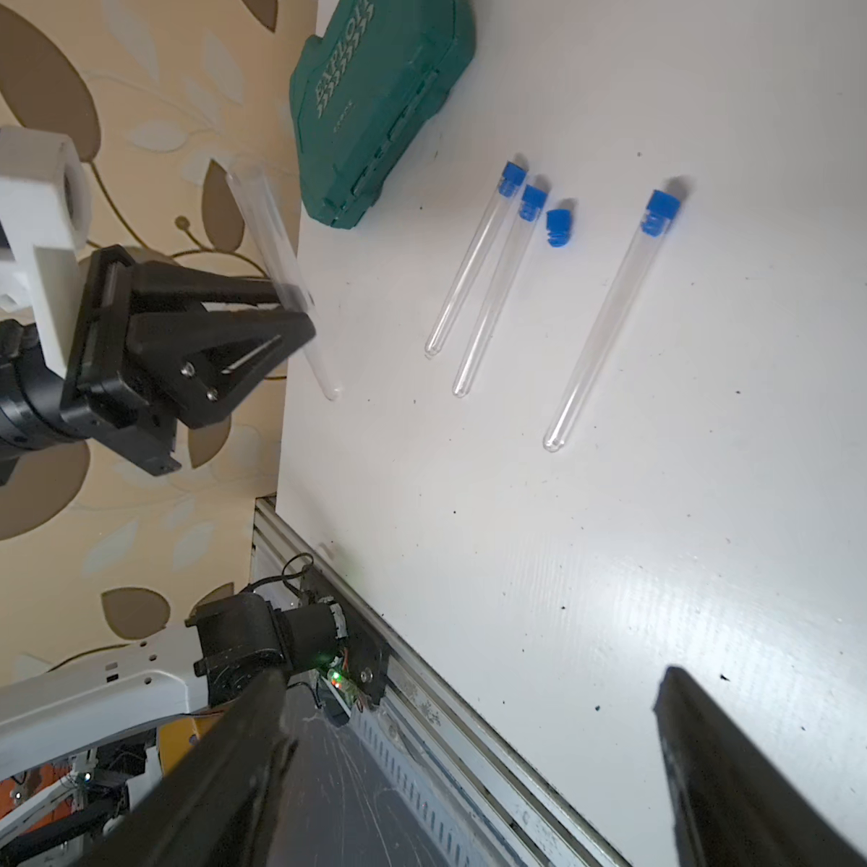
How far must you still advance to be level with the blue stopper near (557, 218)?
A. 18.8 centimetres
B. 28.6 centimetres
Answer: B
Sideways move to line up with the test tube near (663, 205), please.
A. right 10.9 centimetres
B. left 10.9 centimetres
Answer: A
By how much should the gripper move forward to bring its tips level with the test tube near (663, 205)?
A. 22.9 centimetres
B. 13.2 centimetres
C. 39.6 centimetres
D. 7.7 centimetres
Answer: A
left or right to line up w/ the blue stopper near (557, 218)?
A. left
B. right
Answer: B
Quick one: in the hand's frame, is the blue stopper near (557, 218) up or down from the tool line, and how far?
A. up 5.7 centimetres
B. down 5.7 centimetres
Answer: A
